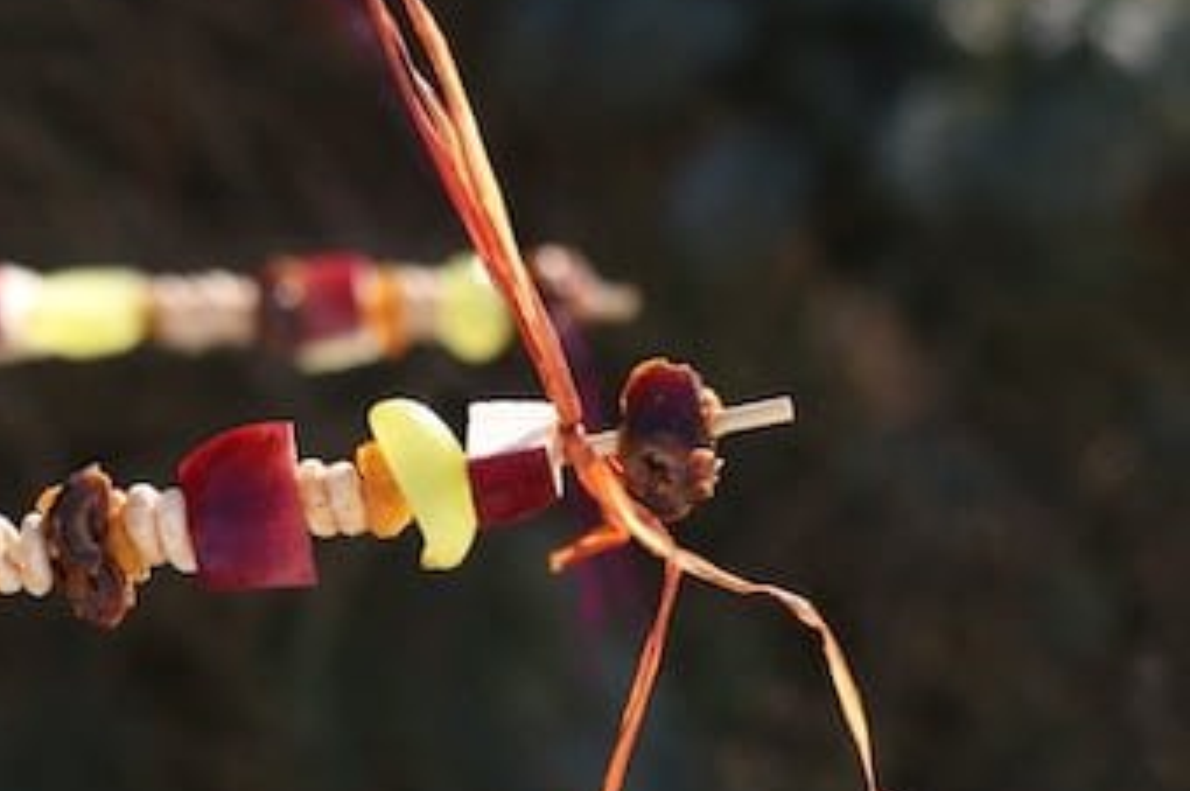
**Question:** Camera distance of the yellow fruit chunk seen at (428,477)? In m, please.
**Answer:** Approximately 0.639 meters.

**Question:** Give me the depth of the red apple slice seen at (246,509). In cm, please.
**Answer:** Approximately 64.1 centimeters.

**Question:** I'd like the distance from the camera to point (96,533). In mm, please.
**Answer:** Approximately 643 millimeters.

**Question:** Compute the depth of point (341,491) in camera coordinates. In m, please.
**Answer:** Approximately 0.646 meters.

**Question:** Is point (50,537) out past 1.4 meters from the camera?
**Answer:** No.

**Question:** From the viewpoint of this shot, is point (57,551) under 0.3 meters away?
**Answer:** No.

